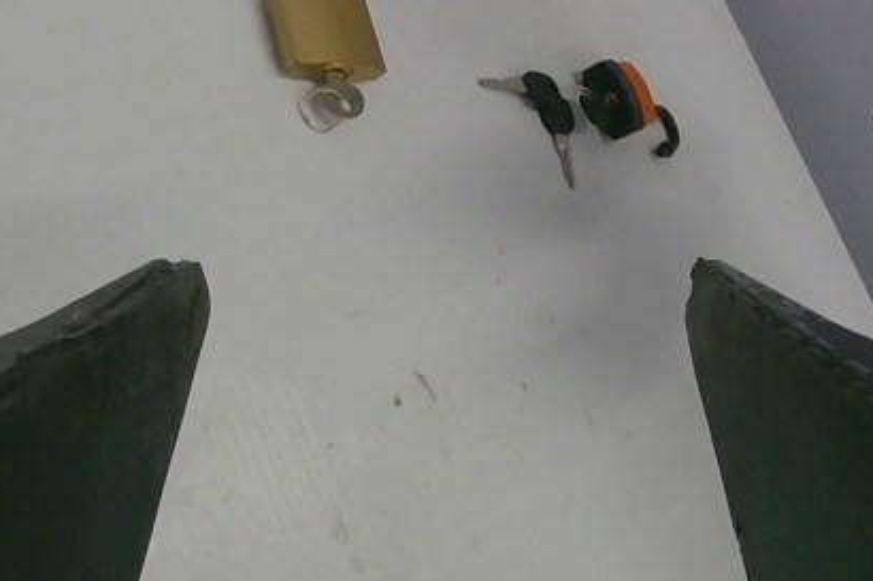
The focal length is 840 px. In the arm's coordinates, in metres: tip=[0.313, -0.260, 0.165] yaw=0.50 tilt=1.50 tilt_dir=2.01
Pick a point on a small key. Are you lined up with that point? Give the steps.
Small key: pixel (535, 86)
Going straight down, the gripper lands at: (108, 453)
Gap right in the image ≈ 0.174 m
Gap up in the image ≈ 0.227 m
Image right, in the arm's axes = (cos(yaw), sin(yaw)) = (cos(0.50), sin(0.50)) = (0.878, 0.479)
Image up, in the arm's axes = (-sin(yaw), cos(yaw)) = (-0.479, 0.878)
Move = gap right · image right + gap up · image up = 0.174 · (0.878, 0.479) + 0.227 · (-0.479, 0.878) = (0.044, 0.283) m
New position = tip + move = (0.313, -0.260) + (0.044, 0.283) = (0.357, 0.023) m
Distance to move = √(0.044² + 0.283²) = 0.286 m
Lined up (within 0.02 m)? 0.286 ≥ 0.02, so no
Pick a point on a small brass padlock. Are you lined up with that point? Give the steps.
Small brass padlock: pixel (322, 22)
Going straight down, the gripper lands at: (108, 453)
Gap right in the image ≈ 0.037 m
Gap up in the image ≈ 0.179 m
Image right, in the arm's axes = (cos(yaw), sin(yaw)) = (cos(0.50), sin(0.50)) = (0.878, 0.479)
Image up, in the arm's axes = (-sin(yaw), cos(yaw)) = (-0.479, 0.878)
Move = gap right · image right + gap up · image up = 0.037 · (0.878, 0.479) + 0.179 · (-0.479, 0.878) = (-0.053, 0.175) m
New position = tip + move = (0.313, -0.260) + (-0.053, 0.175) = (0.260, -0.085) m
Distance to move = √((-0.053)² + 0.175²) = 0.183 m
Lined up (within 0.02 m)? 0.183 ≥ 0.02, so no
